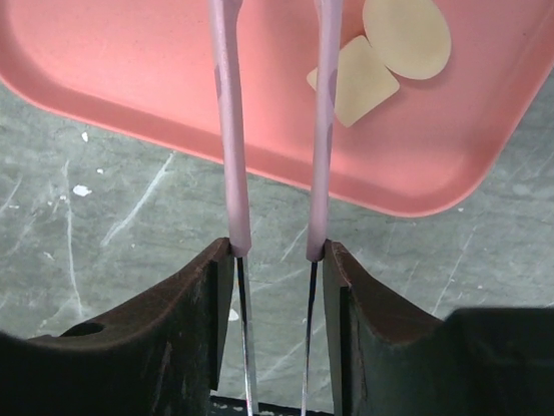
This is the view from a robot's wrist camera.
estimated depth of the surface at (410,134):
19.5 cm
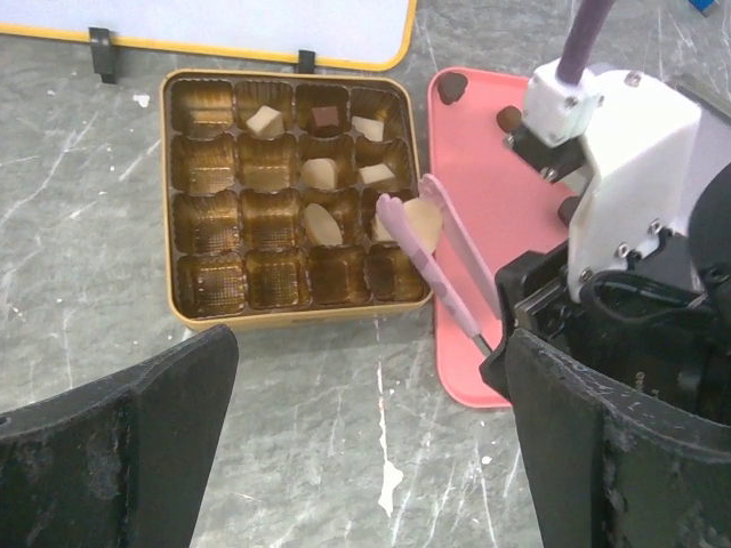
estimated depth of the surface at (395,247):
38.1 cm
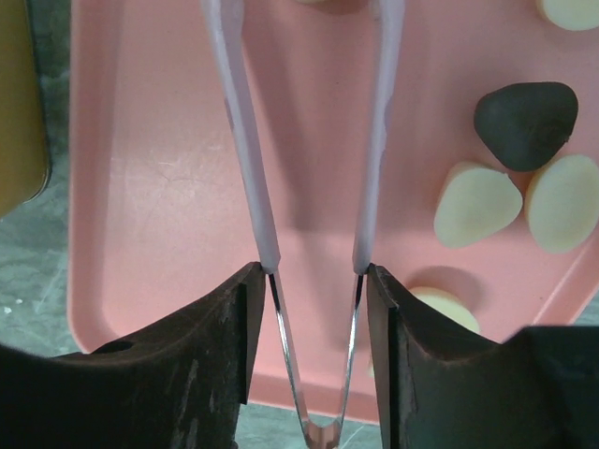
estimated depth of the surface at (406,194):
16.4 cm
